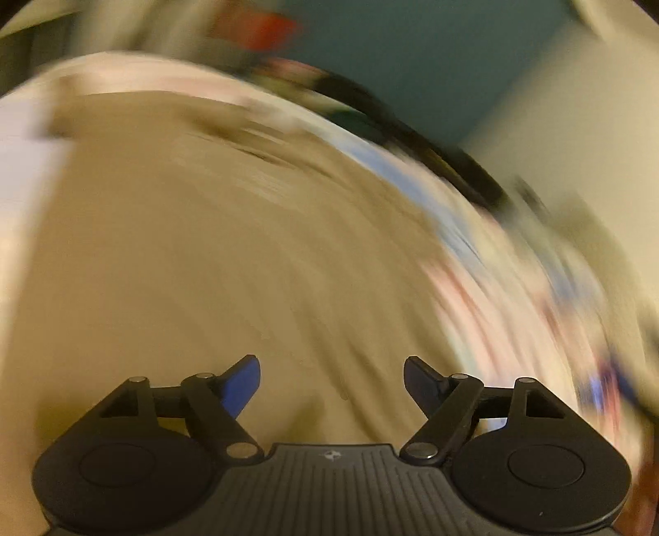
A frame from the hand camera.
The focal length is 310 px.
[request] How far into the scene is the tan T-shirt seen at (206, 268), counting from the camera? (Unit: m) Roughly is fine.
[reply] About 0.24 m from the camera.
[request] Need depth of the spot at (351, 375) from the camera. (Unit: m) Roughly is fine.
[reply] That's 0.26 m.
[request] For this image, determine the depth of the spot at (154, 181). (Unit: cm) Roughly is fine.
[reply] 26 cm.
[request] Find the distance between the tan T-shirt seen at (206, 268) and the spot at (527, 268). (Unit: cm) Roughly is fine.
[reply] Straight line: 90 cm.
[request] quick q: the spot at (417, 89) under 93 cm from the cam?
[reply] no
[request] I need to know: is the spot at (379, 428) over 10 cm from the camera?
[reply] yes
